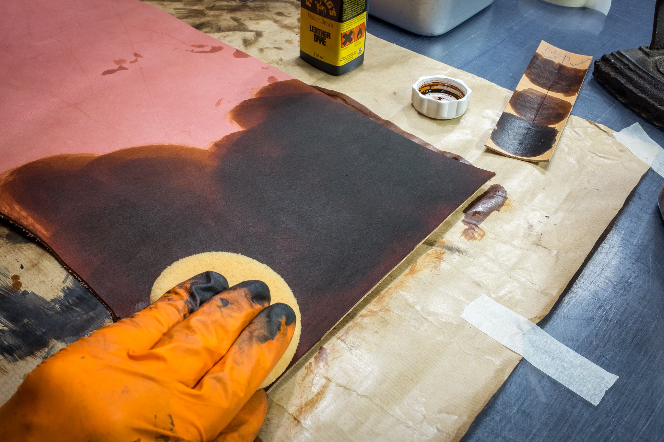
Checking: how far is the round sponge at <233, 277> from my camera right now?
approximately 34.4 cm
Which is the more faraway one, the dye swatch on strip at <540, 105> or pixel <367, 278>?
the dye swatch on strip at <540, 105>
Estimate depth: pixel <192, 345>.
approximately 28.5 cm
What is the direct line distance between the round sponge at <233, 277> and pixel <322, 1>?
approximately 25.8 cm
Need the closer of the masking tape strip at <539, 348> and pixel <498, 138> to the camera.
the masking tape strip at <539, 348>
What's the length of the vector from pixel <367, 278> to pixel <498, 138>?
approximately 18.0 cm
How far into the scene is pixel <322, 1>, counting from the camera?
approximately 47.7 cm
